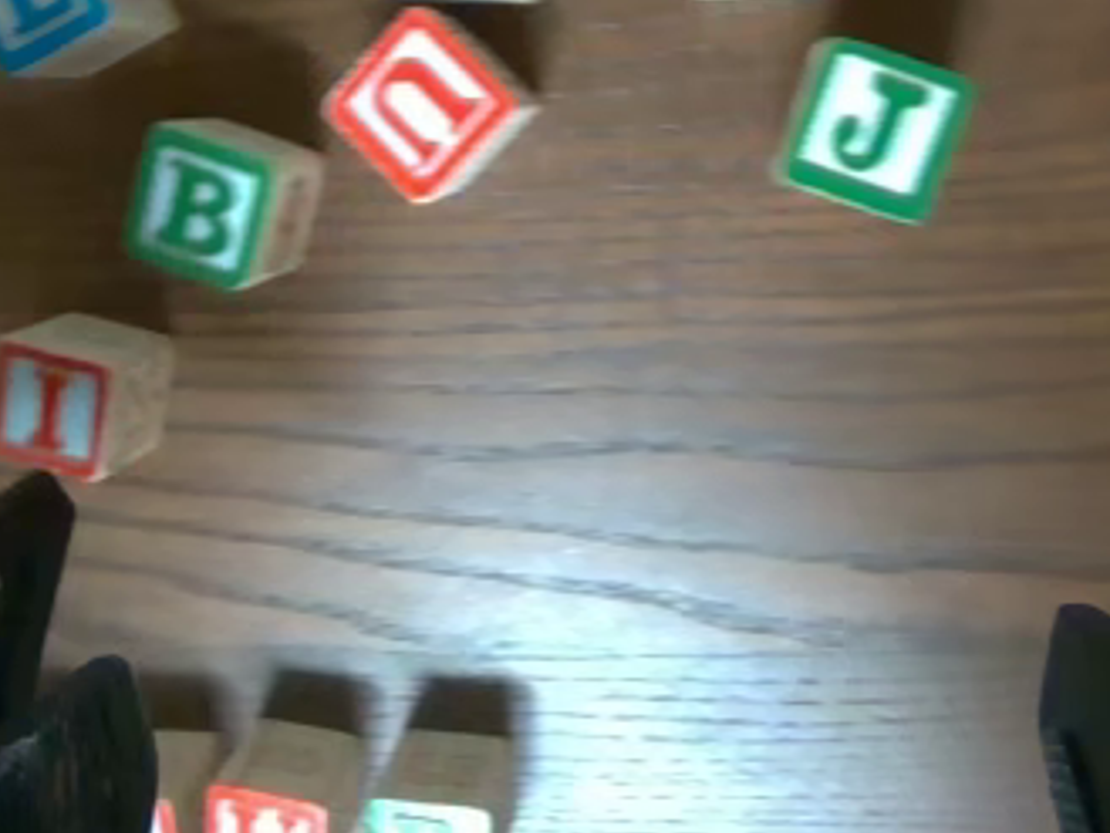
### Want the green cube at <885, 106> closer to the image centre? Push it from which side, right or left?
Right.

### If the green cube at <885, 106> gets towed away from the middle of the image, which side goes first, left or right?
Right.

